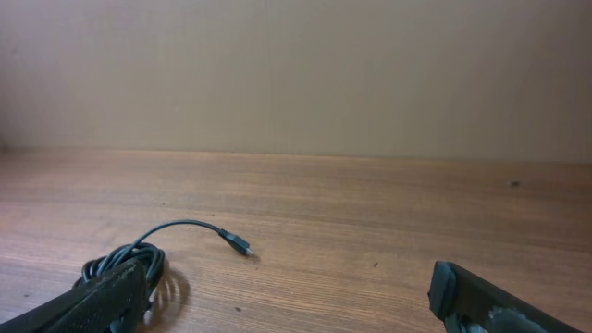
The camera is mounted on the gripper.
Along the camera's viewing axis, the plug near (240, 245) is 367 mm out.
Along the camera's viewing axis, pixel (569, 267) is 325 mm out.
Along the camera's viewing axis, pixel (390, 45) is 523 mm out.
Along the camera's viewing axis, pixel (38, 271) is 375 mm out.
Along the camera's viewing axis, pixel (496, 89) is 514 mm out.
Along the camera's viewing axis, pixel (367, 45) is 532 mm out.
